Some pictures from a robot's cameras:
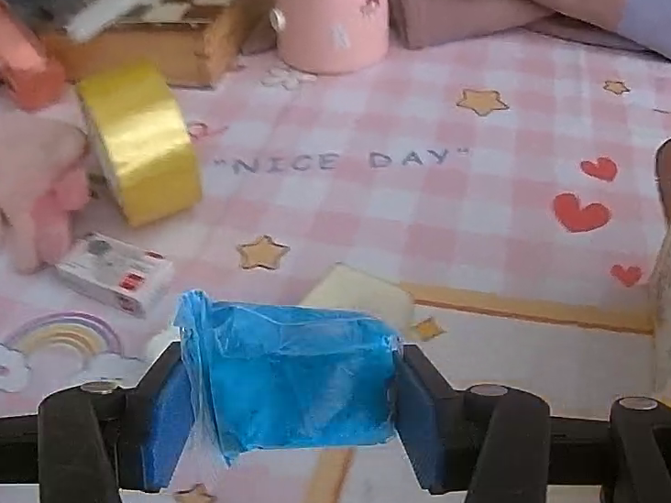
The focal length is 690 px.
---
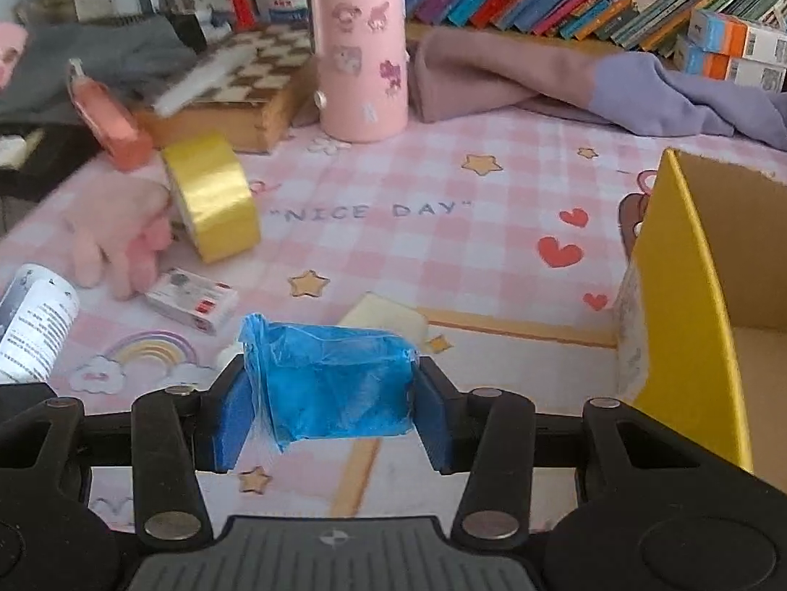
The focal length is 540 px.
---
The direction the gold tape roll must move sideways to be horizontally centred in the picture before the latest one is right.
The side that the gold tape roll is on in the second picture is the left.
